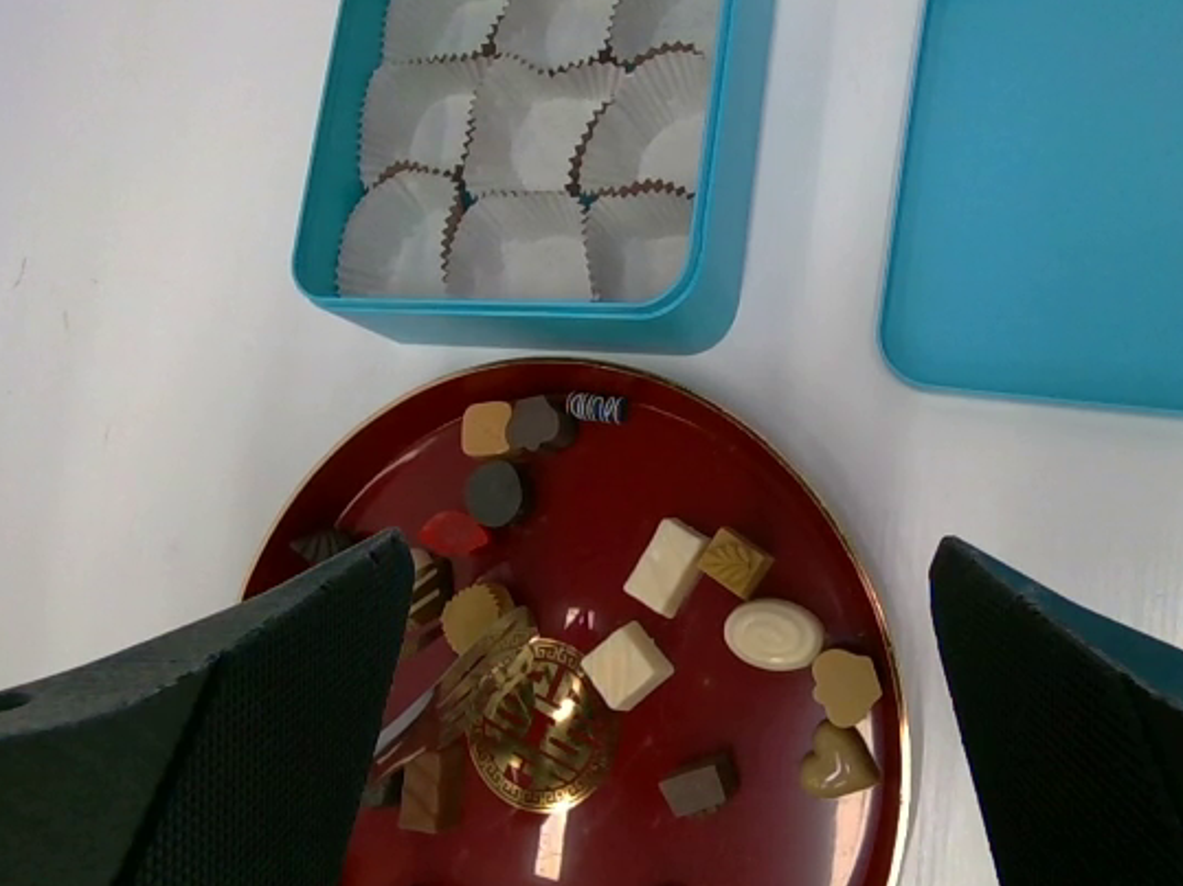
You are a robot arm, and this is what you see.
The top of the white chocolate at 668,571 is 1.7 cm above the tabletop.
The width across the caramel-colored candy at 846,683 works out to 2.2 cm.
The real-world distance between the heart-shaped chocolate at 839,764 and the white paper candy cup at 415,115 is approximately 34.2 cm.
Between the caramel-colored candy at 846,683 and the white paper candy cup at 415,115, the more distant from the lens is the white paper candy cup.
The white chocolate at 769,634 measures 2.6 cm across.
